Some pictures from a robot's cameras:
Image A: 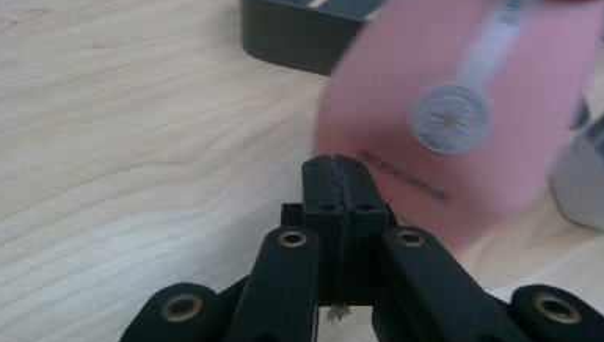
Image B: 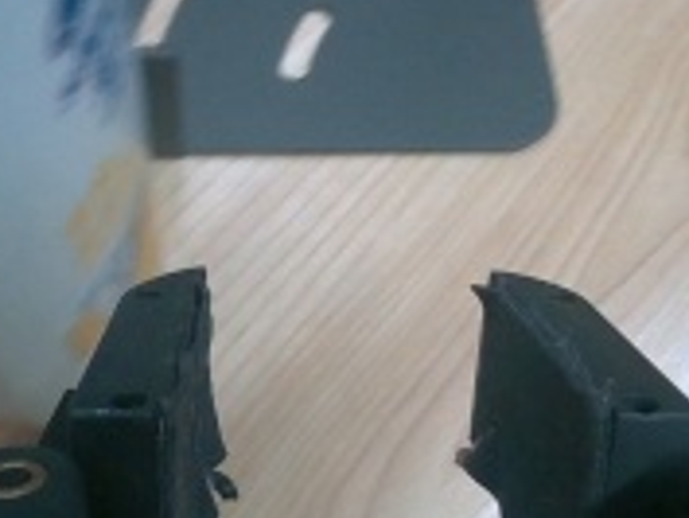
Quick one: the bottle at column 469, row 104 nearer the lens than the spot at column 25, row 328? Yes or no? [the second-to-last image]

Yes.

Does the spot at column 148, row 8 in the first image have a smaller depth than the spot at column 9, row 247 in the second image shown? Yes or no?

No.

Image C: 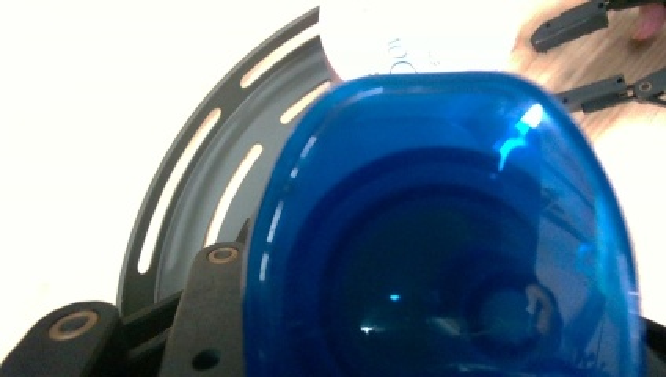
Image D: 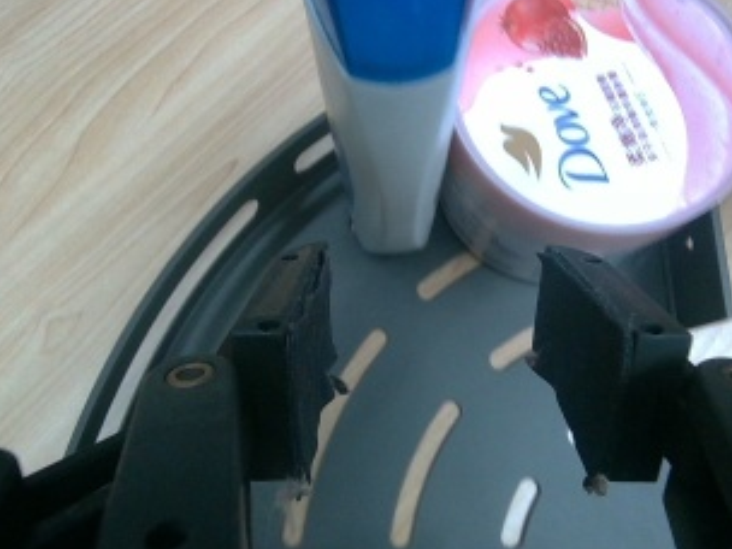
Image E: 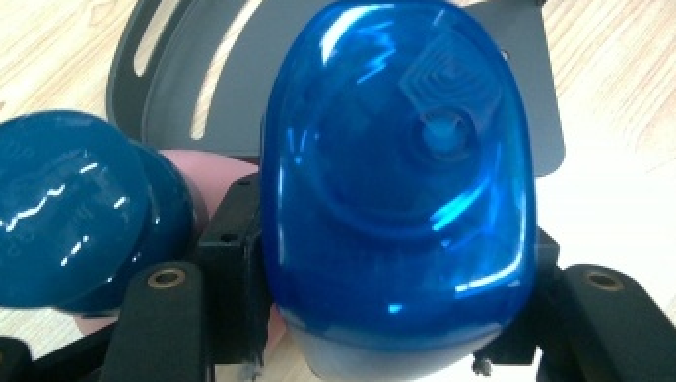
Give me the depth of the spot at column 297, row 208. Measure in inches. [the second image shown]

8.4

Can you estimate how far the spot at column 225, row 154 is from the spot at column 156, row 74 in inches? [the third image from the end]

3.3

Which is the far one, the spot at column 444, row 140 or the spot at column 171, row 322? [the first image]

spot at column 444, row 140

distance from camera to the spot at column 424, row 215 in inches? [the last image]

2.7

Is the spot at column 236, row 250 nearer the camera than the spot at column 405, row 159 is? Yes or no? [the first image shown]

No.

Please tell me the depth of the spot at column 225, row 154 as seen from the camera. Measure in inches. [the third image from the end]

9.3

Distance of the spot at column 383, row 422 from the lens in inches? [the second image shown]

7.6

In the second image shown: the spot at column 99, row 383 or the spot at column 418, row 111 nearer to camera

spot at column 99, row 383

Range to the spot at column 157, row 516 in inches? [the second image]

2.9

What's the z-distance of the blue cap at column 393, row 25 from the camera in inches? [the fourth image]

3.3

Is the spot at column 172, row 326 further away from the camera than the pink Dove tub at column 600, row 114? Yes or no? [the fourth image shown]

Yes.

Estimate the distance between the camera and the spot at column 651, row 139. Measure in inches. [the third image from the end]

8.8

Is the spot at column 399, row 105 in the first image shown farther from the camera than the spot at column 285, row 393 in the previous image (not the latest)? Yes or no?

Yes.

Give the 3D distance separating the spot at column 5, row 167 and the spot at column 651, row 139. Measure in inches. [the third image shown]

17.7

